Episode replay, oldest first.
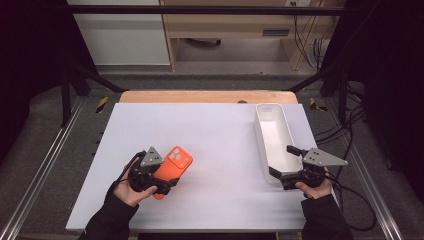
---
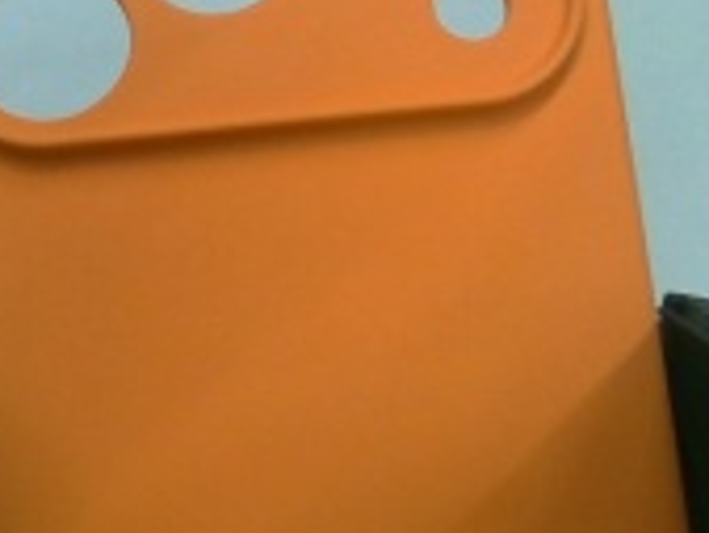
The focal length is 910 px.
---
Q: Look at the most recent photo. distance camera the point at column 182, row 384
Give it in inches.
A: around 3.2 inches
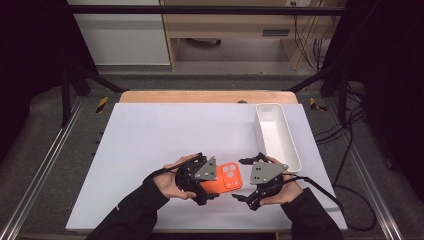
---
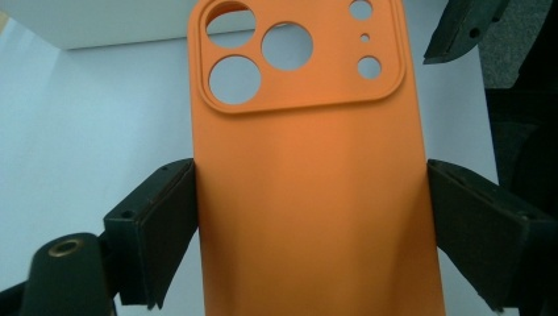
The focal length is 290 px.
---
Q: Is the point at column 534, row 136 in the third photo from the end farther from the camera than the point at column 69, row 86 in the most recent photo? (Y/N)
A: N
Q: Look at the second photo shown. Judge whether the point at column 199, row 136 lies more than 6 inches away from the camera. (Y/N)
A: N
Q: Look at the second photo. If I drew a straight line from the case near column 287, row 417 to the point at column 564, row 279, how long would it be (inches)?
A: around 1.1 inches
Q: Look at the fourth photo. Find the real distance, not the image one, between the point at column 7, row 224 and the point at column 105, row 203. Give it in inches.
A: around 3.7 inches
